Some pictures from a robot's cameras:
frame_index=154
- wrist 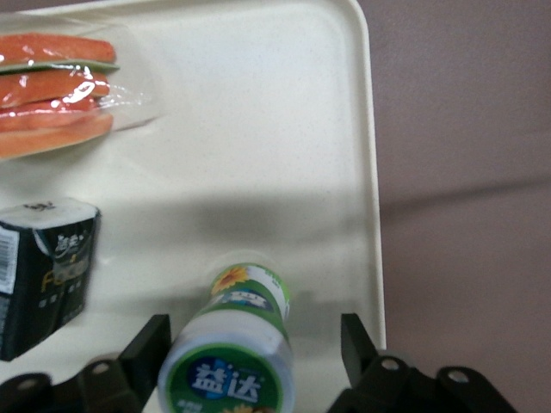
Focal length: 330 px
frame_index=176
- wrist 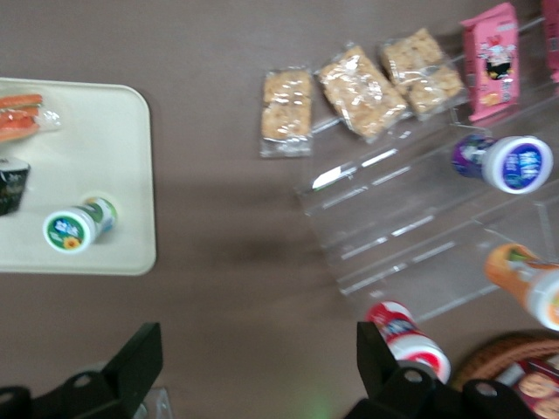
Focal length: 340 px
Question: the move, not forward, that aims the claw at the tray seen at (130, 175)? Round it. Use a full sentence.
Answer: To line the gripper up with the tray seen at (130, 175), it should move 0.20 meters to the left and 0.06 meters up.

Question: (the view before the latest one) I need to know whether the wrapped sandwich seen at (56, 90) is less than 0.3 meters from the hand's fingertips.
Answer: yes

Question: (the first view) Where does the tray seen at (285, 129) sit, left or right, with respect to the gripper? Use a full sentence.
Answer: The side of the gripper that the tray seen at (285, 129) is on is the right.

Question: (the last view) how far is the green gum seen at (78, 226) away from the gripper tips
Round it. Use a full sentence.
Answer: Measured at the fingertips, my distance to the green gum seen at (78, 226) is 0.34 meters.

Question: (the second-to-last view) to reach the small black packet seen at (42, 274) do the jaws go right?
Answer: no

